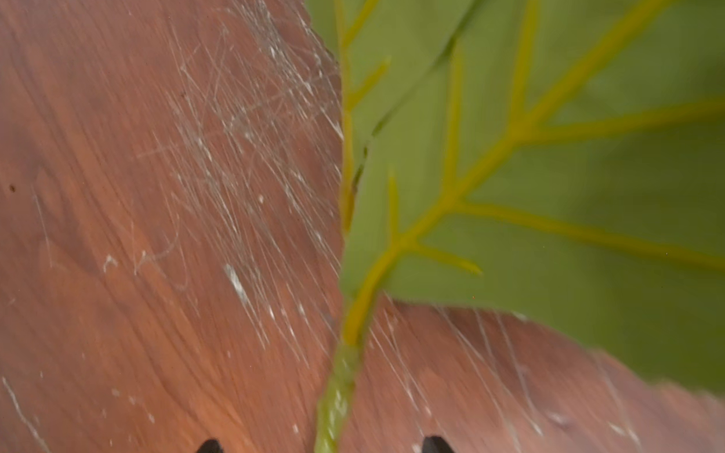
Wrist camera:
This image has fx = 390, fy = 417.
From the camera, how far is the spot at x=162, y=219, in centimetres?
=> ~15.8 centimetres
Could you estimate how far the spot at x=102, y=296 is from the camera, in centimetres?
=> ~16.7 centimetres
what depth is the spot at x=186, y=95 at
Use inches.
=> ~6.1 inches
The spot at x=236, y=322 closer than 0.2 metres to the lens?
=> Yes
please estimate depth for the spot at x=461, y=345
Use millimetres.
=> ~126 millimetres
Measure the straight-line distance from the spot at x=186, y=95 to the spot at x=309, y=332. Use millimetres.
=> ~101 millimetres
